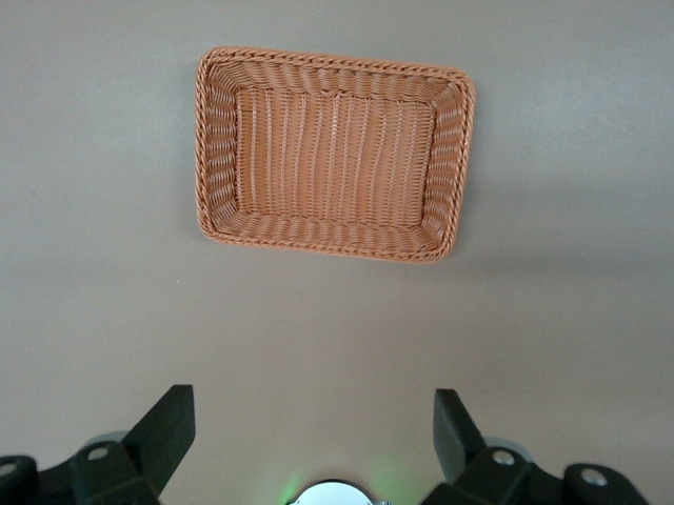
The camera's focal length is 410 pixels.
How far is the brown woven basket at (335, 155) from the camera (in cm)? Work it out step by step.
True span ≈ 34.7 cm
Edge pixels: (196, 141), (466, 168)
Span in the image = √((466 − 196)² + (168 − 141)²) = 271 px
Distance from the camera = focal length × true span / span in the image = 410 × 34.7 / 271 = 52.5 cm
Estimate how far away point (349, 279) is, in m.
0.621
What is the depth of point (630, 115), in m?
0.548
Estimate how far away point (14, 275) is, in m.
0.637
